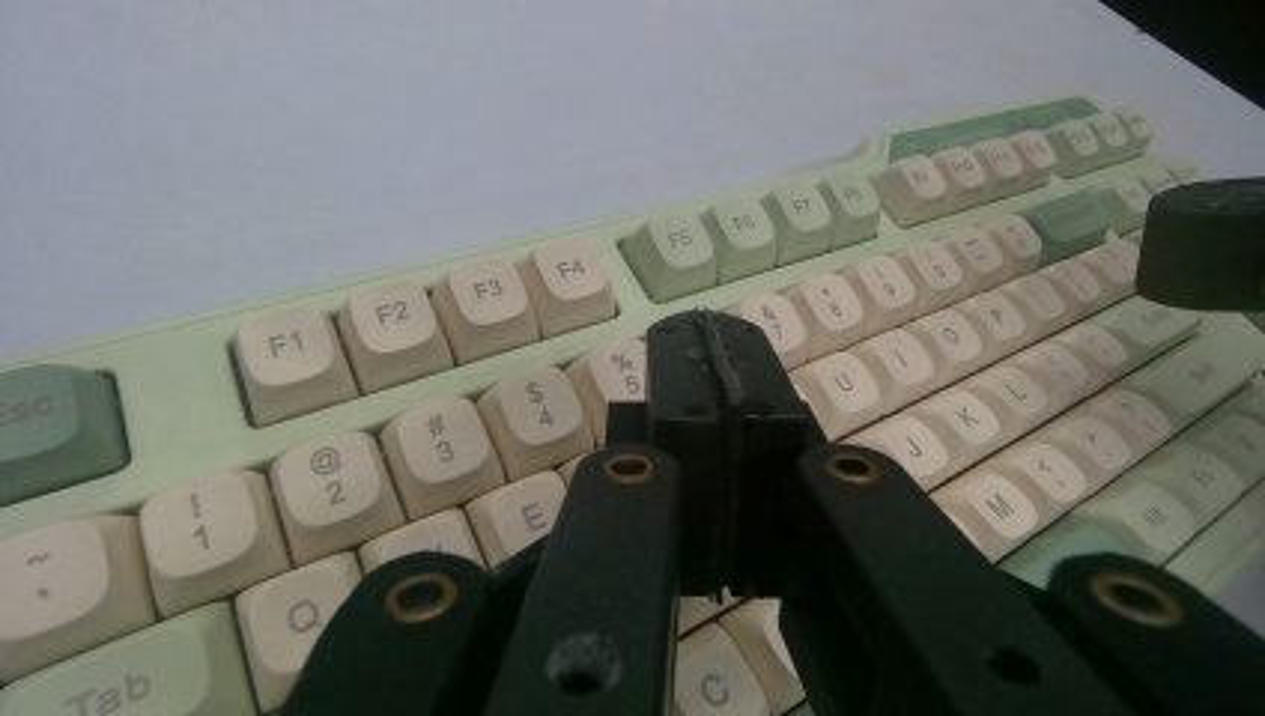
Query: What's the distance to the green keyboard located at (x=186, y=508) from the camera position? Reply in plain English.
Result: 9.8 centimetres from the camera.
